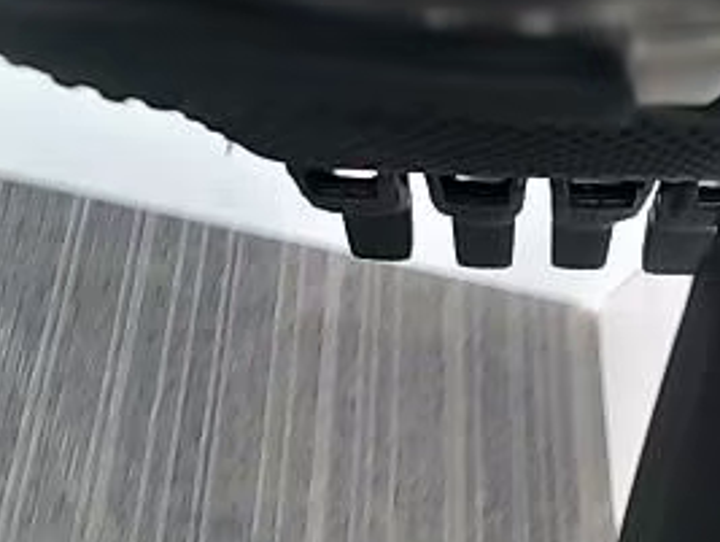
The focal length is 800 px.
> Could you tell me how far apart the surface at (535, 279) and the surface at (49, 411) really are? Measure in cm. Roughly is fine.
44
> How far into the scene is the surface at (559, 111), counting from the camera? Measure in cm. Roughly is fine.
6
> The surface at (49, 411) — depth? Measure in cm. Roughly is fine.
65
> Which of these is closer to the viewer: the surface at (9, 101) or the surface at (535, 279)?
surface at (9, 101)
